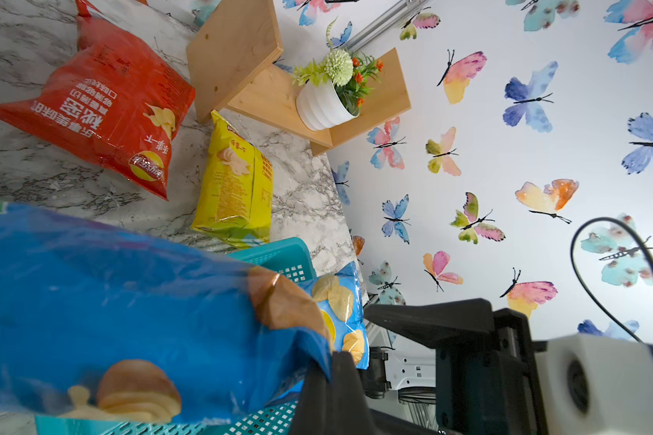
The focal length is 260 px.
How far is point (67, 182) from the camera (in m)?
0.317
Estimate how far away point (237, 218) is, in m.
0.423
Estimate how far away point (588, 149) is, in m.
0.575
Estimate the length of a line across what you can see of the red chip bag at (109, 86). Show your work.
True size ≈ 17.7 cm
Endpoints: (76, 155), (134, 35)
Apparent size = √((134 - 76)² + (155 - 35)²) = 133 px
